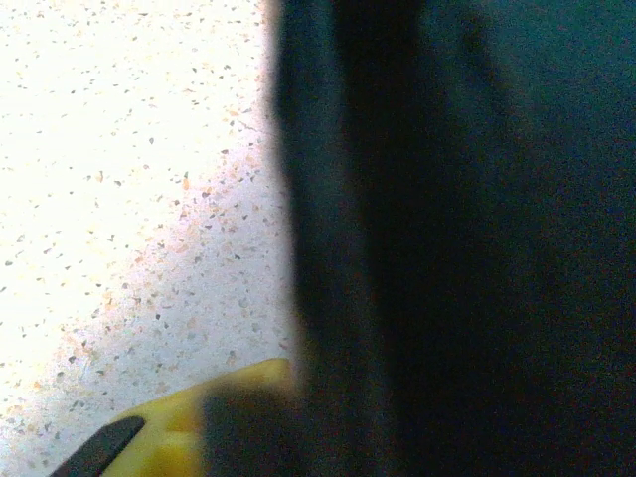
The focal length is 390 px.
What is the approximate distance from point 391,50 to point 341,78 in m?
0.03

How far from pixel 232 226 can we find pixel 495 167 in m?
0.12

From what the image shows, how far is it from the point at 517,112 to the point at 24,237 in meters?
0.23

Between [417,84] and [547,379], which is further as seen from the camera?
[417,84]

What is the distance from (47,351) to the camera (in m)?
0.16

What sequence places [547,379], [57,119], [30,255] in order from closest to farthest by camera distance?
[547,379] < [30,255] < [57,119]

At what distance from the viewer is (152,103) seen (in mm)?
192

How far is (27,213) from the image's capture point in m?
0.17

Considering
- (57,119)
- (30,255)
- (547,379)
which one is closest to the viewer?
(547,379)

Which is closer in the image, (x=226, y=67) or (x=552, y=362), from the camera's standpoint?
(x=552, y=362)

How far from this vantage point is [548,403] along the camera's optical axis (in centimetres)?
14.1

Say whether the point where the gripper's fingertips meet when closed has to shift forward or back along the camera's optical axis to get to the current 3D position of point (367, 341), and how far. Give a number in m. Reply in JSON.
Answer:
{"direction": "forward", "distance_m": 0.061}

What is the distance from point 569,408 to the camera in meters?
0.14

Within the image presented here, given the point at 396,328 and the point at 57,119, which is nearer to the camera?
the point at 396,328

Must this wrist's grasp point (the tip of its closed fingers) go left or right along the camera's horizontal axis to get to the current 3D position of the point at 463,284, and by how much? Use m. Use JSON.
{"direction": "right", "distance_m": 0.058}

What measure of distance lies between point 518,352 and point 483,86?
0.13m

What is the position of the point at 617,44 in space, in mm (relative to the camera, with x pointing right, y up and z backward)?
(156, 101, -200)

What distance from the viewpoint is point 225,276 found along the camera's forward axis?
6.60 inches

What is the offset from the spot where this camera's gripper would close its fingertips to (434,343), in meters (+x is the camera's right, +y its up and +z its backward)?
(0.044, -0.007, -0.058)

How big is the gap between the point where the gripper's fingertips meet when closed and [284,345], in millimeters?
69

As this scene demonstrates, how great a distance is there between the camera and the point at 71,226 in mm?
172

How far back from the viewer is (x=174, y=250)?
0.17 m

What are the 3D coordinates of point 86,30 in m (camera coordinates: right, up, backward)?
(-0.124, 0.111, -0.205)

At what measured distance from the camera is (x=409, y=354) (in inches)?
5.94

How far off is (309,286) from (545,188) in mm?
115

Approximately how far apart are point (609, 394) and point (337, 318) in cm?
10.4

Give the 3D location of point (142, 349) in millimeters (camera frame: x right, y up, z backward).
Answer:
(-72, -46, -157)
